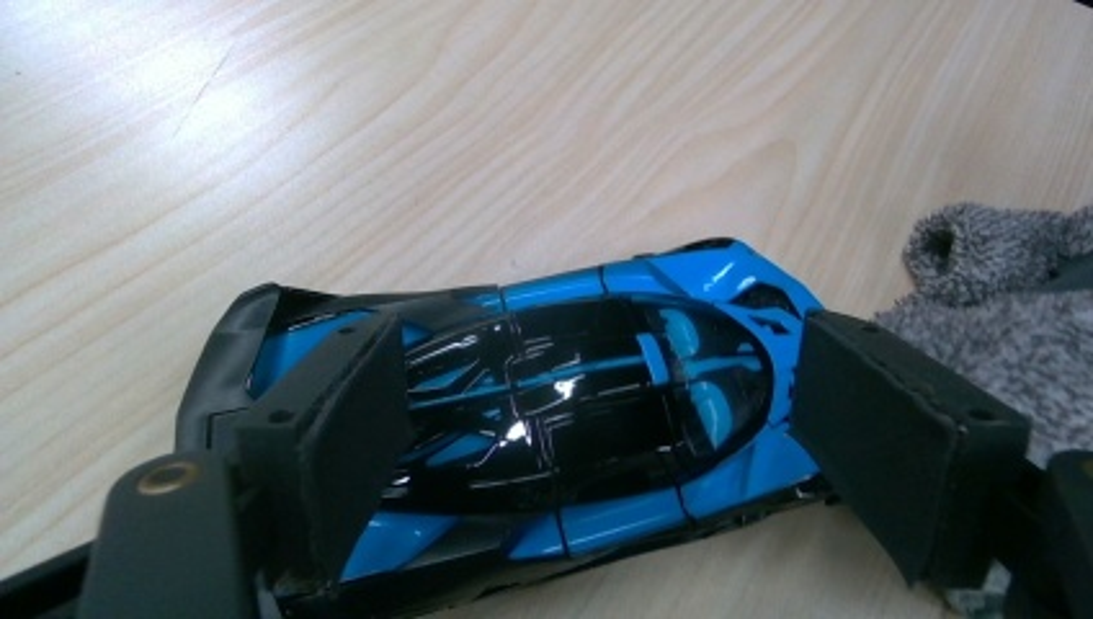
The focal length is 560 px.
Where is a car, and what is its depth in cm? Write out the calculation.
Position in the image: (604, 447)
Edge pixels: (490, 288), (519, 583)
Size in pixels = √((519 − 490)² + (583 − 288)²) = 296 px
Actual size ≈ 6.2 cm
Distance from the camera = focal length × actual size ÷ size in pixels = 560 × 6.2 ÷ 296 = 11.7 cm
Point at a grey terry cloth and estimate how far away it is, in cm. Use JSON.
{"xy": [996, 313], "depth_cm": 13.7}
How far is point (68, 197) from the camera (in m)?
0.163
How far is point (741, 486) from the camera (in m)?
0.113
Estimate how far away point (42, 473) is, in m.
0.126
